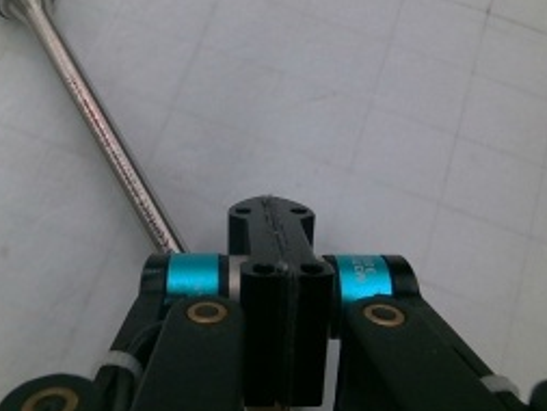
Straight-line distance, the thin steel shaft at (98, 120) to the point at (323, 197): 0.058 m.
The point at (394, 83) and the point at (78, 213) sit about 0.087 m from each other.
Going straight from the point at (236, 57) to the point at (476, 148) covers 0.066 m.
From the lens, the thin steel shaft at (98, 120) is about 0.110 m away.
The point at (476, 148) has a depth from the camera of 0.127 m.
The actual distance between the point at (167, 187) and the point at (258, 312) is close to 0.051 m.
